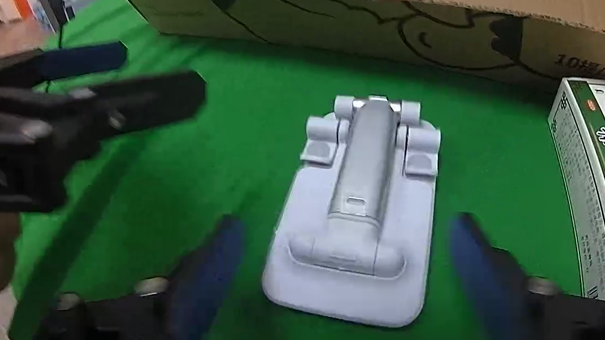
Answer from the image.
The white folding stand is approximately 63 mm in width.
